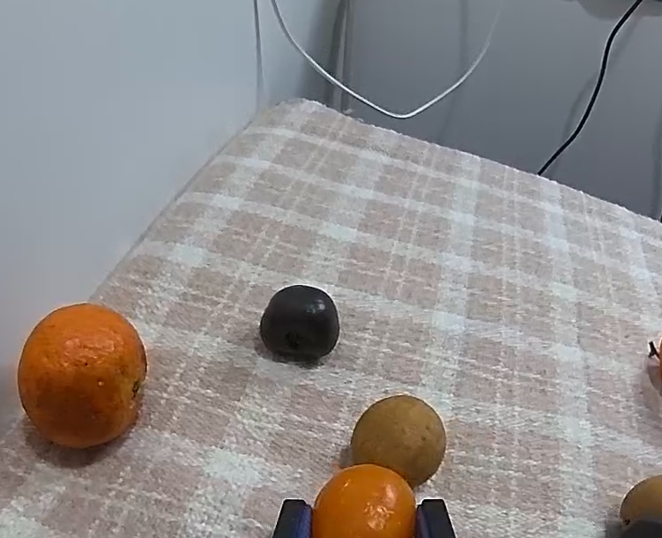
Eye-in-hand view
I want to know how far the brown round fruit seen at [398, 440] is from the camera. About 131 mm.
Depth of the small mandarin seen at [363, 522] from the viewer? I'd say 109 mm.
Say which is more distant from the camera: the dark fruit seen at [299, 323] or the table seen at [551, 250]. Looks like the table.
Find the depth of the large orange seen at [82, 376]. Its depth is about 120 mm.
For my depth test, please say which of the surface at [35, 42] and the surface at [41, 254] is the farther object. The surface at [41, 254] is further away.
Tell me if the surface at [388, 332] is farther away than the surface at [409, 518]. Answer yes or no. Yes.
